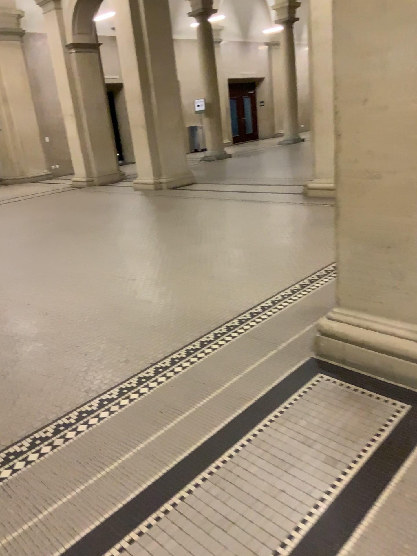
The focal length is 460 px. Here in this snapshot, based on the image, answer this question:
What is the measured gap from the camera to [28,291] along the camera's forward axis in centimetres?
413

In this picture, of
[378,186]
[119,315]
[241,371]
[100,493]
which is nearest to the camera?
[100,493]

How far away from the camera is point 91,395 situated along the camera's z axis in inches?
96.1

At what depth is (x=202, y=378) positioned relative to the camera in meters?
2.50

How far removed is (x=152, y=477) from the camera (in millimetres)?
1837

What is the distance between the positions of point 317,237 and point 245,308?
1816 mm

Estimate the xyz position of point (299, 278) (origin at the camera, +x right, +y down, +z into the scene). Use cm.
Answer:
(75, 5, 376)

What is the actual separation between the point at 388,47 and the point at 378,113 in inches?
10.2

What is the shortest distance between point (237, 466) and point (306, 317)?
1451mm

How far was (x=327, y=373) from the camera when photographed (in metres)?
2.42

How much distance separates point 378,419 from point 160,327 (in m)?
1.57

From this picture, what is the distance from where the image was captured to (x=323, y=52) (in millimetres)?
4793

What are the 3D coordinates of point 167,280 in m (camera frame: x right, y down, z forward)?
(-0.35, 0.07, 4.04)

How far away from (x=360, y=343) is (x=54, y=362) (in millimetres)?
1802

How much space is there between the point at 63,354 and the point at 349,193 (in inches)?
77.7

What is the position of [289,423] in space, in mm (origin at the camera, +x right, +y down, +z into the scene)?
(367, 684, 2074)

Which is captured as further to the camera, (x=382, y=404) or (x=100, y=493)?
(x=382, y=404)

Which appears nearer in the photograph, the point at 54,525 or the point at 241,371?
the point at 54,525

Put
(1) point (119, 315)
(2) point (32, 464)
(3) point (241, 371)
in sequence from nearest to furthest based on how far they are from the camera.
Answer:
(2) point (32, 464) < (3) point (241, 371) < (1) point (119, 315)

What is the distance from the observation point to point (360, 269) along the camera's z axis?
235 cm

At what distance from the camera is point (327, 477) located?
1.74 metres

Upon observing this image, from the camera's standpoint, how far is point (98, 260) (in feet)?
15.8
